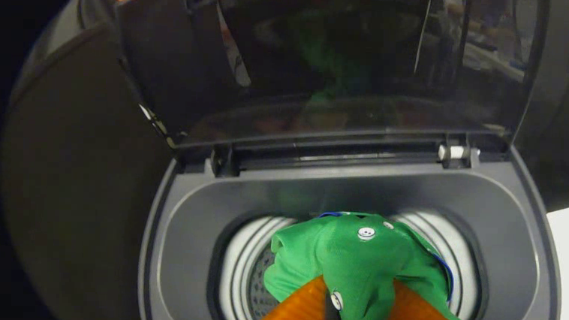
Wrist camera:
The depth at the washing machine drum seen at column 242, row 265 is 250 mm.
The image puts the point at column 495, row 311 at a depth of 113 mm.
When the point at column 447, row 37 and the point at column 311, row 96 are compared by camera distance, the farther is the point at column 311, row 96.
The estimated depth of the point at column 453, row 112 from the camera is 172 mm.
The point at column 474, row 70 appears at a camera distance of 141 mm.
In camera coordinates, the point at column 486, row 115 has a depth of 161 mm.
